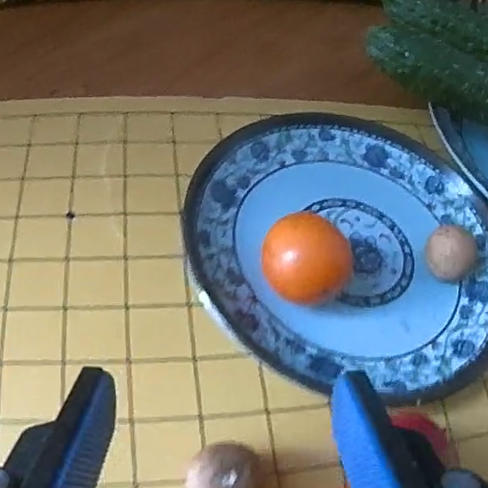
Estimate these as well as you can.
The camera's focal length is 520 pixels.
Would a gripper starting at the right edge of the image have less or more risk of hitting the blue-patterned plate @ (414, 332) than one at the left edge? More.
If the blue-patterned plate @ (414, 332) were tagged 'large' and the orange @ (306, 255) tagged 'small', would the tags be wrong? No.
Is it false that the orange @ (306, 255) is smaller than the blue-patterned plate @ (414, 332) in real life? No.
